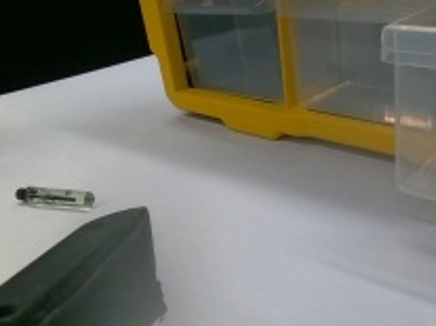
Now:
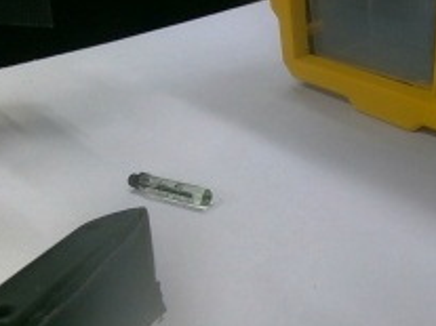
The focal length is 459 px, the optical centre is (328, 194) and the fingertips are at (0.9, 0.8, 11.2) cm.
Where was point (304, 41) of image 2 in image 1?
[183, 76]
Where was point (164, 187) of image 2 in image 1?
[52, 196]
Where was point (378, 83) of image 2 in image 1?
[244, 103]
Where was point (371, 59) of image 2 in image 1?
[238, 86]
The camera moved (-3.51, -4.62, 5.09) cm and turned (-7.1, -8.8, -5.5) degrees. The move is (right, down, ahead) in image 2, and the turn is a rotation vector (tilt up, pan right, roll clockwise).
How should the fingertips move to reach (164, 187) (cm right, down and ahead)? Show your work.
Match in image 1: (52, 196)
Lens distortion: small
With the camera's turn undone = (52, 196) rotated by (7.1, 8.8, 5.5) degrees = (142, 119)
Parallax in y = 119 - 187 = -68 px
Pixels from centre = 119 - 194 = -75 px
Depth = (focal length * move down - pixels from centre * move ahead) / parallax = (459 * (-4.62) - (-75) * 5.09) / (-68) = (-2120.58 - (-381.75)) / (-68) = -1738.83 / (-68) = 25.6 cm
Right of the camera = (x - centre x) * depth / focal length = (164 - 328) * 25.6 / 459 = -9.1 cm
Down from the camera = (y - centre y) * depth / focal length = (187 - 194) * 25.6 / 459 = -0.4 cm
From the fingertips = (right, down, depth) - fingertips = (-9.1, -0.4, 25.6) - (0.9, 0.8, 11.2) = (-10.0, -1.2, 14.4) cm
Between the fingers? no
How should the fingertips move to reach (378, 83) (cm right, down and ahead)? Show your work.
Match in image 1: (244, 103)
Lens distortion: small
With the camera's turn undone = (244, 103) rotated by (7.1, 8.8, 5.5) degrees = (326, 39)
Parallax in x = 326 - 378 = -52 px
Pixels from centre = 326 - 328 = -2 px
Depth = (focal length * move right - pixels from centre * move ahead) / parallax = (459 * (-3.51) - (-2) * 5.09) / (-52) = (-1611.09 - (-10.18)) / (-52) = -1600.91 / (-52) = 30.8 cm
Right of the camera = (x - centre x) * depth / focal length = (378 - 328) * 30.8 / 459 = 3.4 cm
Down from the camera = (y - centre y) * depth / focal length = (83 - 194) * 30.8 / 459 = -7.4 cm
From the fingertips = (right, down, depth) - fingertips = (3.4, -7.4, 30.8) - (0.9, 0.8, 11.2) = (2.5, -8.2, 19.6) cm
Between the fingers? no
